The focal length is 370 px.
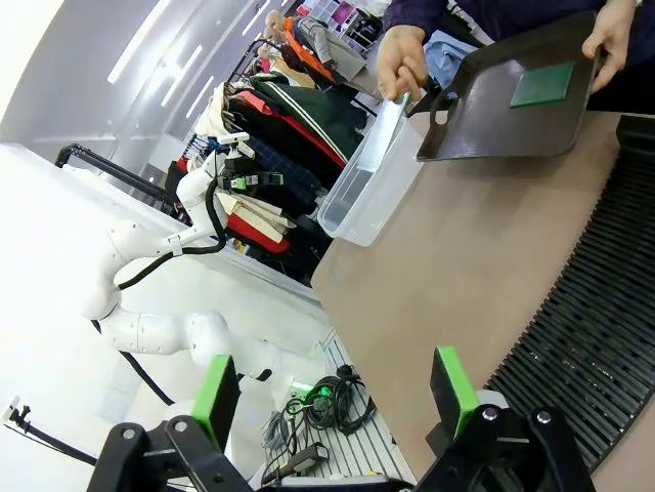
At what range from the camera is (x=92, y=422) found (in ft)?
6.734

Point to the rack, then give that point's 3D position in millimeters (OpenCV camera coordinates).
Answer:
[594, 328], at (277, 78, 309)

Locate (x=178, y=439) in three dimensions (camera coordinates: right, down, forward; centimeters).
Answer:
(-4.3, 5.3, 9.1)

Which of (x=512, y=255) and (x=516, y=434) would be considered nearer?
(x=516, y=434)

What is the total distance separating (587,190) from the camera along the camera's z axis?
0.407m

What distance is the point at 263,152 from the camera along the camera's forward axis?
1886mm

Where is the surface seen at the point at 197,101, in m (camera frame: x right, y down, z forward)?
(-2.443, -2.815, 6.180)

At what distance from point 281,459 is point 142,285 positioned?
1.337 m

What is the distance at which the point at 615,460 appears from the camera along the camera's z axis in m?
0.220

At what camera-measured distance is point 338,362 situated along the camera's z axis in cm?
100.1

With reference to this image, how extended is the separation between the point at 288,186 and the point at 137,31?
221.9 centimetres

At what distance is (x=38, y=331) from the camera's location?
1788mm

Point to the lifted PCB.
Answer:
(388, 127)

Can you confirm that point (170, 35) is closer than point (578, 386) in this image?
No

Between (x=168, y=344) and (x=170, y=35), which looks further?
(x=170, y=35)

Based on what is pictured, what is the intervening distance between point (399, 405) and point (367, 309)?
10.05 inches

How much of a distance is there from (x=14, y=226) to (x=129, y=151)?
3.258 metres

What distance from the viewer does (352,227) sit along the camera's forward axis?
825 millimetres

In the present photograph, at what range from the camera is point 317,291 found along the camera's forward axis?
40.22 inches
